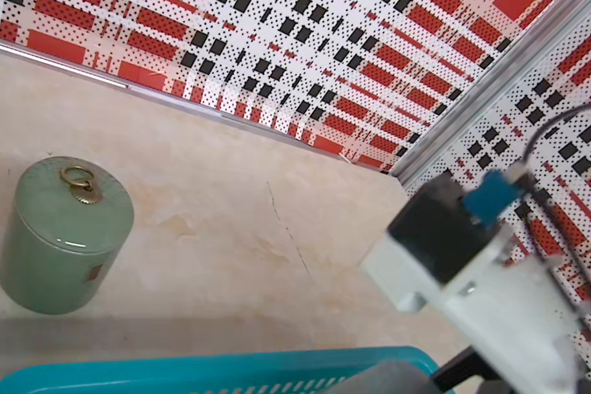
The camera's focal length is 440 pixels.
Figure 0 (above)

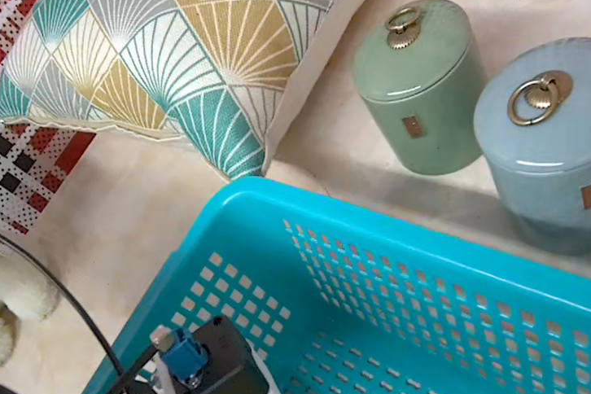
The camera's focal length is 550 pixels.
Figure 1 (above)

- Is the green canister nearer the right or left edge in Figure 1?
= right
